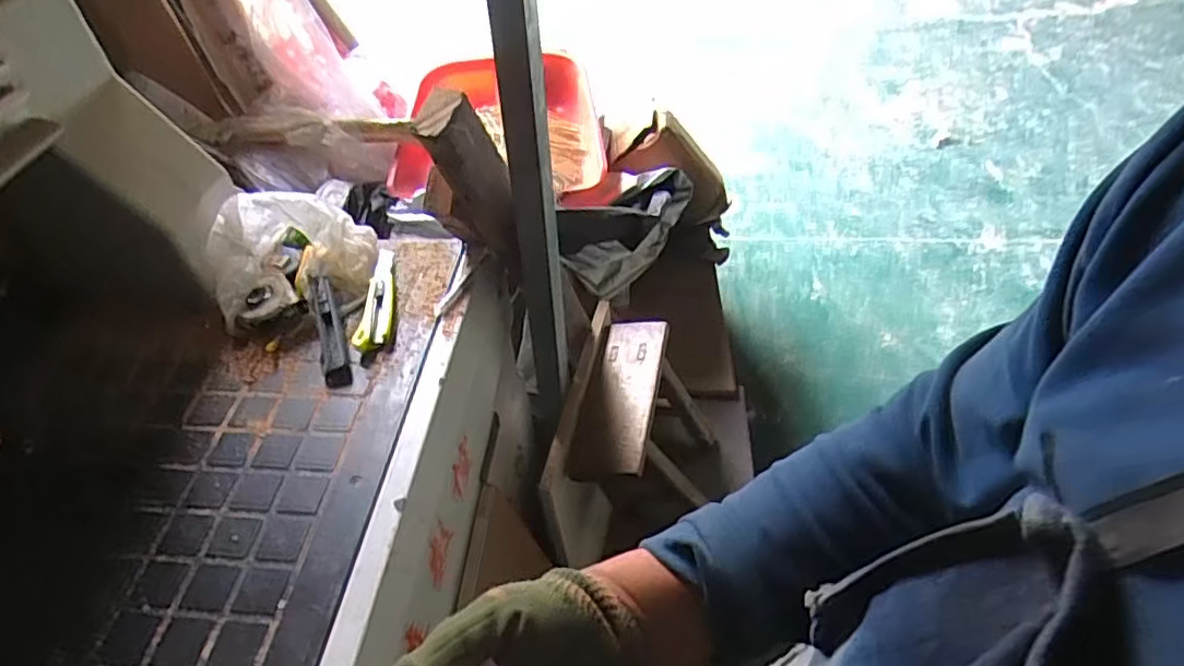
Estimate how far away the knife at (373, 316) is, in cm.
86.9
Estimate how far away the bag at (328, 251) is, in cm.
87.9
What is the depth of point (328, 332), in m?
0.821
